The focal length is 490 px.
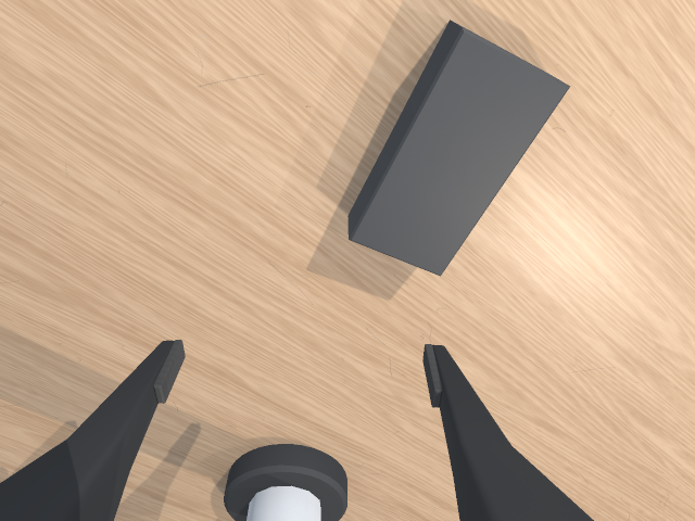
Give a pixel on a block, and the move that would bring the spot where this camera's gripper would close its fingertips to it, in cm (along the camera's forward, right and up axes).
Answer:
[452, 149], offset (7.0, 5.5, 7.1)

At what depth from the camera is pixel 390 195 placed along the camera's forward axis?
0.21 meters

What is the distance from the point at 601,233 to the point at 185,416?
0.28 meters

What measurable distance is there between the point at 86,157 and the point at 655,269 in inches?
11.82

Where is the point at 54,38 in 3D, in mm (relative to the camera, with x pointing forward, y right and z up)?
(202, -121, 92)

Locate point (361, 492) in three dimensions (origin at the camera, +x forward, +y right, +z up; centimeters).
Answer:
(37.7, 1.1, -18.0)

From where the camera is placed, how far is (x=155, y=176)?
235 mm

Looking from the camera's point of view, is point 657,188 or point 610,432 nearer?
point 657,188

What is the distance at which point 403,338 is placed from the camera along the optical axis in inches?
11.51

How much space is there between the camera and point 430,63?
0.664 ft

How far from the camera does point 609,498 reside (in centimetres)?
38.6

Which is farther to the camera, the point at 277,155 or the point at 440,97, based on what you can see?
the point at 277,155

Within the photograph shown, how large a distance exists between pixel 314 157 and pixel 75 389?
22.1cm

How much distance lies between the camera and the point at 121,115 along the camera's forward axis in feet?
0.72

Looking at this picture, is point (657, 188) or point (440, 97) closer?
point (440, 97)

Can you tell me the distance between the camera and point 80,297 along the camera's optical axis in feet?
0.90

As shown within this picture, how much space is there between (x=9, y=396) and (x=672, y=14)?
0.42 metres

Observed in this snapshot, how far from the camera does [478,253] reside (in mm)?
261
